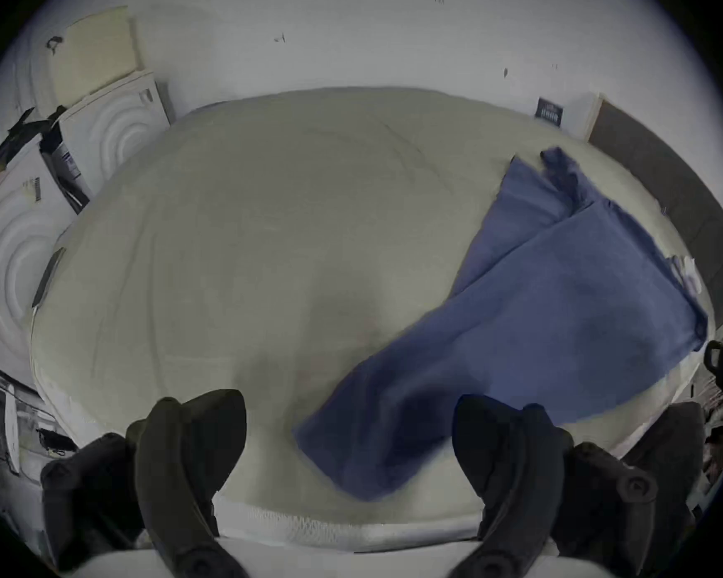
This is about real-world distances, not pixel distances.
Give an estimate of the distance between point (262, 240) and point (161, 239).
Approx. 15 centimeters
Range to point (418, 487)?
Approx. 10 centimeters
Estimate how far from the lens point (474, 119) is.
Approx. 47 centimeters
